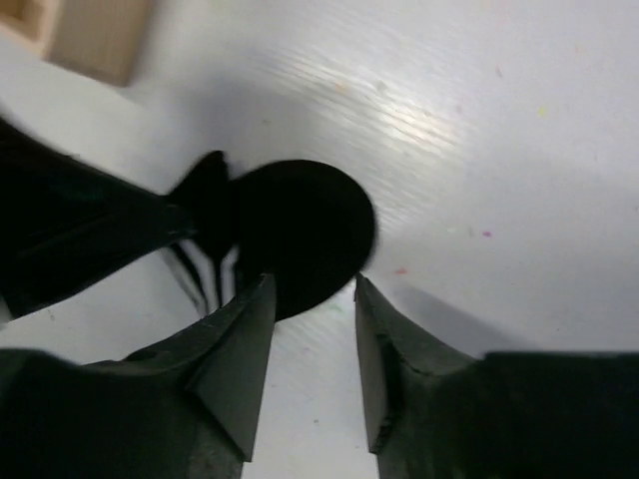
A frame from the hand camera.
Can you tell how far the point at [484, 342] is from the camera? 16.8 centimetres
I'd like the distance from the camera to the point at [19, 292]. 14.6 centimetres
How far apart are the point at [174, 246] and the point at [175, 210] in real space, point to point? 3.6 centimetres
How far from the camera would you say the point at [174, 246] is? 22.2 centimetres
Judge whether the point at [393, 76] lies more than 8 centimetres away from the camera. Yes
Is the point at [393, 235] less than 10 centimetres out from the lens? No
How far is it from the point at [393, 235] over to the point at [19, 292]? 15.2 centimetres
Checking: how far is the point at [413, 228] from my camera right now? 17.7 centimetres
